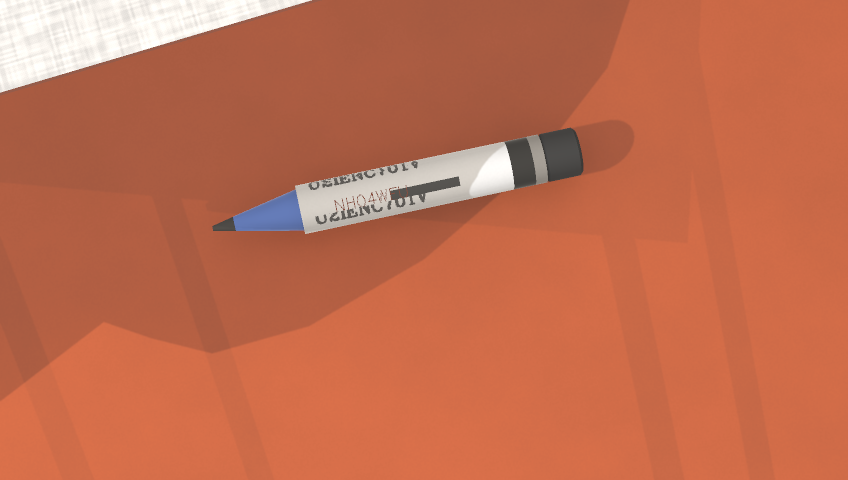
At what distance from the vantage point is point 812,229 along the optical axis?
2.150 ft

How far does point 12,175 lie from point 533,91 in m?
0.186

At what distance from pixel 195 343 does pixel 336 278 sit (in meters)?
0.053

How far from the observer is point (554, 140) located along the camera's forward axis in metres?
0.647

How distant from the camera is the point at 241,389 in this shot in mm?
640

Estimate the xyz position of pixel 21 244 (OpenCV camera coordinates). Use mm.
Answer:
(-140, 2, 654)

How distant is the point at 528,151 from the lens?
2.117ft

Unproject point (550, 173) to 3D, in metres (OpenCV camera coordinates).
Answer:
(0.044, -0.023, 0.647)

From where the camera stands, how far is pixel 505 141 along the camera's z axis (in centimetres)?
65.2

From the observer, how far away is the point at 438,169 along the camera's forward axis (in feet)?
2.112

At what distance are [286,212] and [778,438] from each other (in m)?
0.183

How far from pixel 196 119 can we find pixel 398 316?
4.00 inches

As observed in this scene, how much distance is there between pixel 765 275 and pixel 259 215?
176mm

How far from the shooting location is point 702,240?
2.147ft

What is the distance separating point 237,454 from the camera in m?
0.634

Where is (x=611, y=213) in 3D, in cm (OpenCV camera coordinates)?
(6.5, -0.9, 65.7)

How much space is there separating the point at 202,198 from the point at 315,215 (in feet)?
0.147

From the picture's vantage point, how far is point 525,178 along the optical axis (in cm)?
64.7
